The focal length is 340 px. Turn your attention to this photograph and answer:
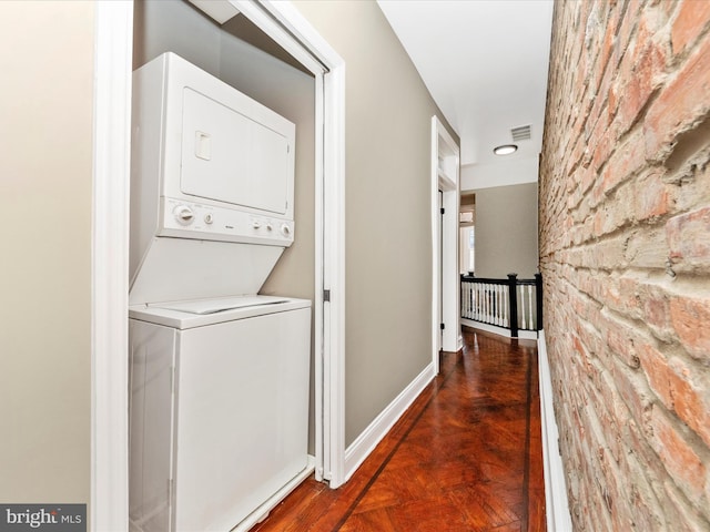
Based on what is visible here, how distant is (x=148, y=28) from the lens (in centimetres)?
175

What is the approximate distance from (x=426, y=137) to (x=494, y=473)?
2649mm

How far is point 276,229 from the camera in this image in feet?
5.82

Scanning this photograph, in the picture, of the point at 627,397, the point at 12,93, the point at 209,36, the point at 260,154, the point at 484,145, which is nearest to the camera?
the point at 627,397

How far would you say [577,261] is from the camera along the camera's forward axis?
1.26 m

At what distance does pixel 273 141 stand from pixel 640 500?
5.97 ft

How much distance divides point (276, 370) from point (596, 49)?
1617 millimetres

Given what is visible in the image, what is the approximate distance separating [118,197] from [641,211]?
1135mm

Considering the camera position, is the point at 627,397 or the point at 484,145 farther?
the point at 484,145

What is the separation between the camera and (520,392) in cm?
299

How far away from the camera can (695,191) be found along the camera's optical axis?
0.40 meters

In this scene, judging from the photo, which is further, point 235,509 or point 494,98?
point 494,98

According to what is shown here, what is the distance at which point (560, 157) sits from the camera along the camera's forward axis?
71.6 inches

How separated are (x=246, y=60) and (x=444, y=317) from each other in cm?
345

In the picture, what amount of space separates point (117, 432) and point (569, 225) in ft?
5.82

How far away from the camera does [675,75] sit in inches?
16.6

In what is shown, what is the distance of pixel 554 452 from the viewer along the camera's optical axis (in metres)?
1.75

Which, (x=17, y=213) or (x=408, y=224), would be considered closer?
(x=17, y=213)

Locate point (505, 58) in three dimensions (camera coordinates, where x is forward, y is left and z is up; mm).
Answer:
(2744, -1217, 1684)

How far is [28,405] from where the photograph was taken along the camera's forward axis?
2.50 feet

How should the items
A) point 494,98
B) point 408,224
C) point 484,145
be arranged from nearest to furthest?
point 408,224
point 494,98
point 484,145

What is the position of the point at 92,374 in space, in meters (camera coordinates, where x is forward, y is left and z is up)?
(0.84, 0.65, -0.27)

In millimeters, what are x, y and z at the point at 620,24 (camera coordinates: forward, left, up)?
(635, -498, 452)
